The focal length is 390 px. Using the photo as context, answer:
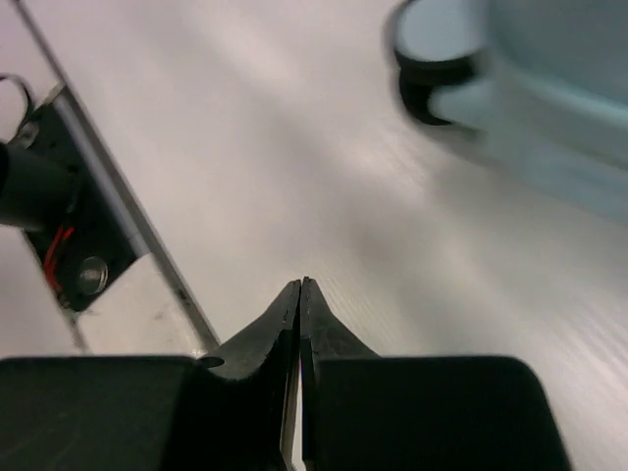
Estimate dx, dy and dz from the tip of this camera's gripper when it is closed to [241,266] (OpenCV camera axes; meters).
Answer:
(-0.045, 0.000, 0.118)

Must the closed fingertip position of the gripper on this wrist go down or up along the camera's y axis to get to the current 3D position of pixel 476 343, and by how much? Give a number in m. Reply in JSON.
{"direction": "down", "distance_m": 0.037}

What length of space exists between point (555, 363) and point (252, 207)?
0.666ft

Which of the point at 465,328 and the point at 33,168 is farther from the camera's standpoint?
the point at 33,168

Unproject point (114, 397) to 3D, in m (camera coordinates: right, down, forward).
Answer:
(-0.016, 0.013, 0.031)

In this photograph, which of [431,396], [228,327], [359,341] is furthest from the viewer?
[228,327]

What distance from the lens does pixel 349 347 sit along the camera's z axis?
83 millimetres

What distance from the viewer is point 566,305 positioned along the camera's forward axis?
0.195 metres

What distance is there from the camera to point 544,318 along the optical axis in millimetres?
198

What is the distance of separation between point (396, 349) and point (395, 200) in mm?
89

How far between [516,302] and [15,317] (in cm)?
39.5

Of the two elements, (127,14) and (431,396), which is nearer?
(431,396)

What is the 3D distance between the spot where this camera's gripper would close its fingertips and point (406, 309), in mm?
97

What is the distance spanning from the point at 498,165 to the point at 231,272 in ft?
0.602

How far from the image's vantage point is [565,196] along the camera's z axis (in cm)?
20.5

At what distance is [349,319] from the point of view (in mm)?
233

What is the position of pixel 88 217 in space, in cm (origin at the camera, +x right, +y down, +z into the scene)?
(-19.0, -1.8, 32.3)

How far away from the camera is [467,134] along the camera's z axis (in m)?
0.230

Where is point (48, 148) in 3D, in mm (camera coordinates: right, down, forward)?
(-249, -85, 359)

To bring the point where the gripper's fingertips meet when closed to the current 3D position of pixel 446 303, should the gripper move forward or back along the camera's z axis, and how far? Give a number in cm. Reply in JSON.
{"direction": "forward", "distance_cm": 6.7}

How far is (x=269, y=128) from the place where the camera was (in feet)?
0.926

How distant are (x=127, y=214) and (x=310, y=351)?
0.281 m

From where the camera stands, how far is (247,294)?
0.856ft

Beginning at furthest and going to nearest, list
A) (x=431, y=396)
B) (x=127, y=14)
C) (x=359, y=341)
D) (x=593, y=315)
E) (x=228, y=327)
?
1. (x=127, y=14)
2. (x=228, y=327)
3. (x=593, y=315)
4. (x=359, y=341)
5. (x=431, y=396)

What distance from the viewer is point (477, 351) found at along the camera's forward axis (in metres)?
0.206

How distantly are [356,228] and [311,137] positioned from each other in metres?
0.074

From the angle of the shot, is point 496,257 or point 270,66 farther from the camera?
point 270,66
